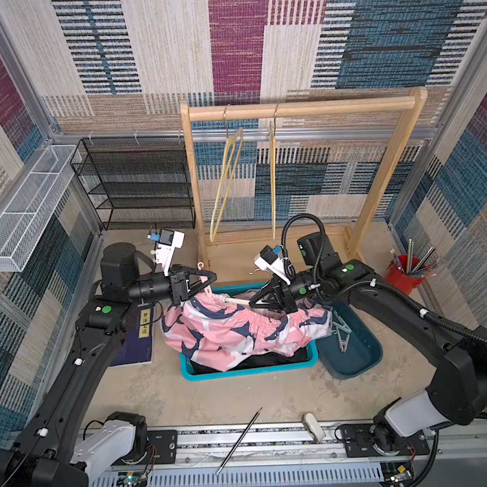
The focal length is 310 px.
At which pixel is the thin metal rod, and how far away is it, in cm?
(254, 419), 79.0 cm
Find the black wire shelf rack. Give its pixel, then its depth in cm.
(132, 183), 111.6 cm
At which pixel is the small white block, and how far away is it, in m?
(314, 429), 0.754 m
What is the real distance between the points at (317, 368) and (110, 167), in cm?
92.9
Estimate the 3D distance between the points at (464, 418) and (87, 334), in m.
0.58
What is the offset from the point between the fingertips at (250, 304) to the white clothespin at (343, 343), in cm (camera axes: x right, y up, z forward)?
28.3, -14.5, 17.4
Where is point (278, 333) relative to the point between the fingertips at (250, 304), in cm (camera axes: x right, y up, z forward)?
6.5, -6.9, -0.3
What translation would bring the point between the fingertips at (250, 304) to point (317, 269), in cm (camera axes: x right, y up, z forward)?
13.1, 8.6, -9.7
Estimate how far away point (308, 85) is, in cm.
86.0
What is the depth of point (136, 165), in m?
1.06
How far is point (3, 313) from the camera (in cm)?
75.9
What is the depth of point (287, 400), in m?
0.82
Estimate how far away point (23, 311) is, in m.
0.83
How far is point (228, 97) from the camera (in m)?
0.88
